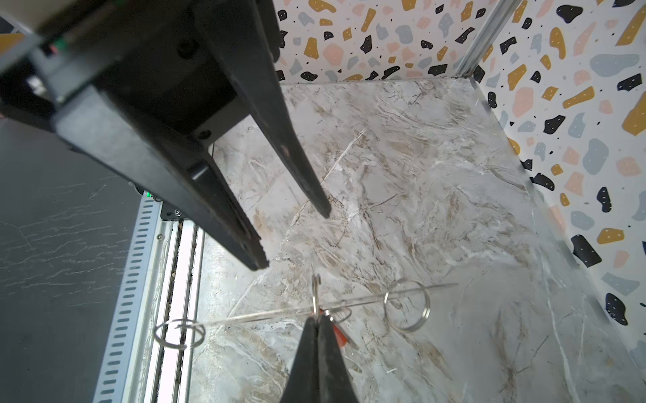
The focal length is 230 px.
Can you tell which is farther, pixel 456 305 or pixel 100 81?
pixel 456 305

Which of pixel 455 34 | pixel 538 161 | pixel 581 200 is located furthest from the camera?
pixel 455 34

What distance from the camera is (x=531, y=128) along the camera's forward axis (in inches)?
21.27

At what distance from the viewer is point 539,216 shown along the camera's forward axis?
1.601 feet

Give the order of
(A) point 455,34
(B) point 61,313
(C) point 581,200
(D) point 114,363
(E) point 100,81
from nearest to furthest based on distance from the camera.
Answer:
(E) point 100,81 → (D) point 114,363 → (B) point 61,313 → (C) point 581,200 → (A) point 455,34

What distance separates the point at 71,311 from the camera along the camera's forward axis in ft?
1.20

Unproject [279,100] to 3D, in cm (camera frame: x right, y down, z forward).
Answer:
(-1.4, -3.3, 8.1)

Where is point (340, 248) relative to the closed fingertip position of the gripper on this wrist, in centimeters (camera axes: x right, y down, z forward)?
(4.4, 3.8, 33.9)

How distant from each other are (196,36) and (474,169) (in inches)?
23.94

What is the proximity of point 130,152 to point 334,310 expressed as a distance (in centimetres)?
37.5

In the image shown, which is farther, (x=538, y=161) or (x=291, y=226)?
(x=538, y=161)

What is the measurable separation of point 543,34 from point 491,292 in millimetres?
540

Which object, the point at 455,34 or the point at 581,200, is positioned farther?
the point at 455,34

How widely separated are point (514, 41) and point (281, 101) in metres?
0.77

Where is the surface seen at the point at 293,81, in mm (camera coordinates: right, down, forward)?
(-75, -336, 688)

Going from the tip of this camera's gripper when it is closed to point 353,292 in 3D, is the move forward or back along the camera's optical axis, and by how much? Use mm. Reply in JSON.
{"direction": "forward", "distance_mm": 307}

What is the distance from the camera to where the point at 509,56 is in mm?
576

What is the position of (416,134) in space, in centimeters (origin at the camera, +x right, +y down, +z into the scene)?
(24.6, -15.1, 56.4)

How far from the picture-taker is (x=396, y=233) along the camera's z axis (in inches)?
17.76

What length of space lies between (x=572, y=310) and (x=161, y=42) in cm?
65.9

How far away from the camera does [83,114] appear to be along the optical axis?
0.236 ft

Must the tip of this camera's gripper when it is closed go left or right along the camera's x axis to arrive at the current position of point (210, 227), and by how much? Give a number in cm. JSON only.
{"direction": "left", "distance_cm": 3.9}

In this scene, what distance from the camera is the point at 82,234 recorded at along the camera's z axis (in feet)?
1.37

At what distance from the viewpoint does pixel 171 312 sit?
0.38 metres

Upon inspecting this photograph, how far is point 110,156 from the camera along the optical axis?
0.07m

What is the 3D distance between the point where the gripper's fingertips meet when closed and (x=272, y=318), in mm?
323

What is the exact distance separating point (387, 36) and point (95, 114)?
0.71 metres
